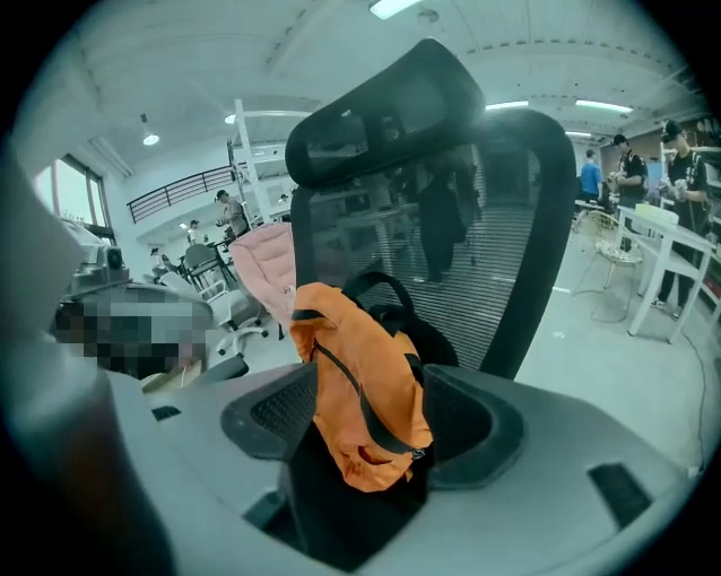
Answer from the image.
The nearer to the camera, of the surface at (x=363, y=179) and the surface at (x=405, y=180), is the surface at (x=405, y=180).
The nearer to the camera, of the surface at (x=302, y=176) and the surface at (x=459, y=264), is the surface at (x=459, y=264).
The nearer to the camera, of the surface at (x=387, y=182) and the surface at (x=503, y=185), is the surface at (x=503, y=185).
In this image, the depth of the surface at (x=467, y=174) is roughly 17.2 centimetres.
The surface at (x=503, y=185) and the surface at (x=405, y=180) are 13.9 centimetres apart.
